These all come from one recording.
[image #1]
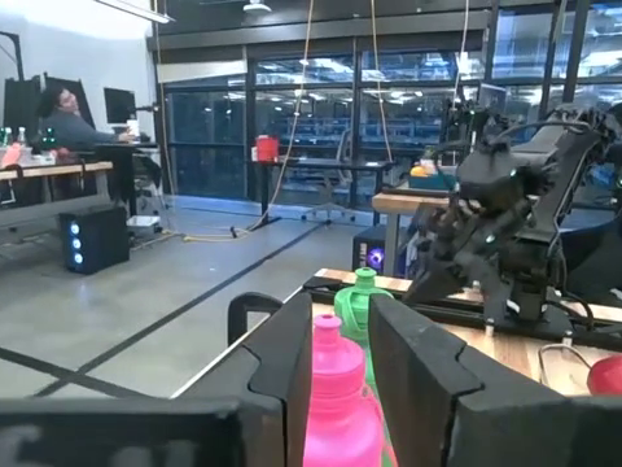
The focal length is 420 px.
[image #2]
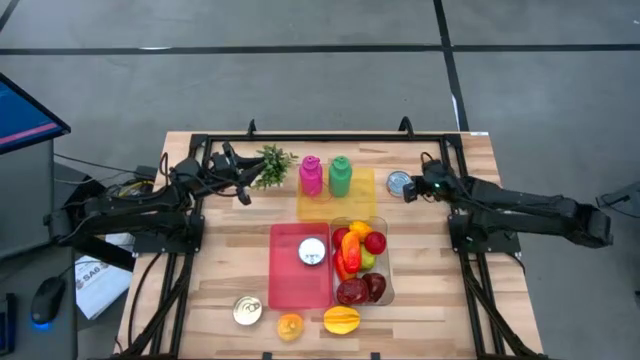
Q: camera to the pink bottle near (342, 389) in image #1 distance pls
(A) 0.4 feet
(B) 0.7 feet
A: (B) 0.7 feet
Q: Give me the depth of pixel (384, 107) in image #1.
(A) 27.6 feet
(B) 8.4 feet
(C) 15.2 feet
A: (C) 15.2 feet
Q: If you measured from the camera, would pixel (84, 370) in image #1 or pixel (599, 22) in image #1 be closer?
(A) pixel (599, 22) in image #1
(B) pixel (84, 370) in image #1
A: (B) pixel (84, 370) in image #1
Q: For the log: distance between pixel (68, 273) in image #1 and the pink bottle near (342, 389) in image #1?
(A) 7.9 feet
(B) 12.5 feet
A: (B) 12.5 feet
